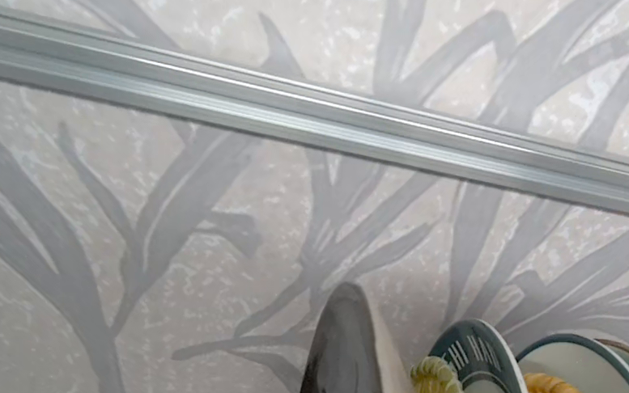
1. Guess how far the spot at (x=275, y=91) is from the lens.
about 366 mm
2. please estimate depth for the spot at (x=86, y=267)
about 493 mm
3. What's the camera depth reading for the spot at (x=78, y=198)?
about 463 mm
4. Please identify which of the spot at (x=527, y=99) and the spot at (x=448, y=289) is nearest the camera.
the spot at (x=527, y=99)
